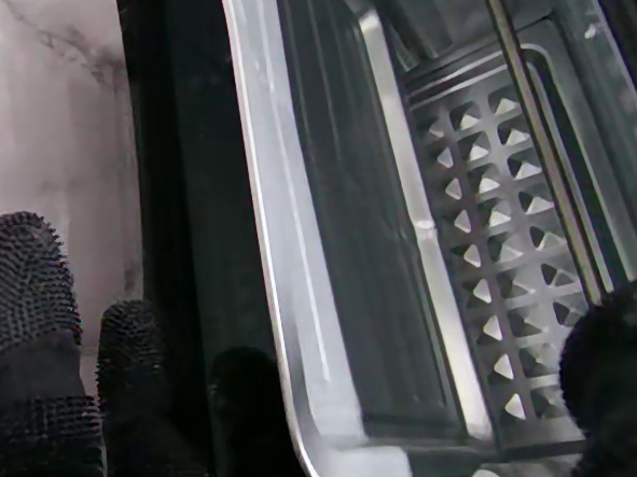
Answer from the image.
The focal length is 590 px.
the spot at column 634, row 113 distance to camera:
17.1 cm
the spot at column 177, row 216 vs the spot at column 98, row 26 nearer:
the spot at column 177, row 216
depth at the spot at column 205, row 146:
24.0 cm
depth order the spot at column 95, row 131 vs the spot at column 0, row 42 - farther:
the spot at column 95, row 131
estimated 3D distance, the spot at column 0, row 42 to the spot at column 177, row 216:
9.5 cm
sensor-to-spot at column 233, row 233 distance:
22.4 cm
